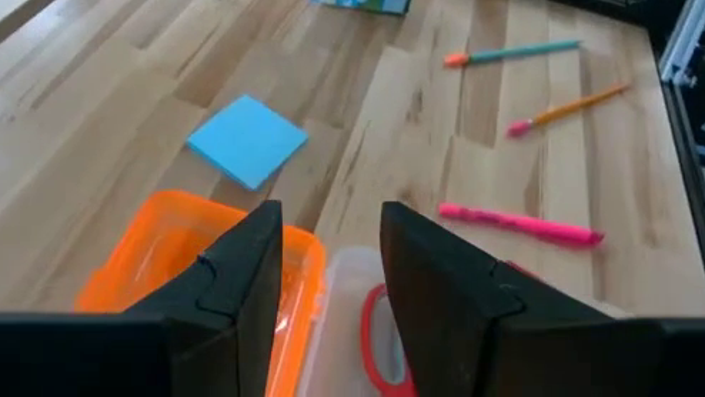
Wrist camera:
Aligning the TCP with the orange container at pixel x=173, y=257 requires a shift to the left.
In the gripper's forward direction, the gap from the tips to the orange container at pixel x=173, y=257 measures 0.191 metres.
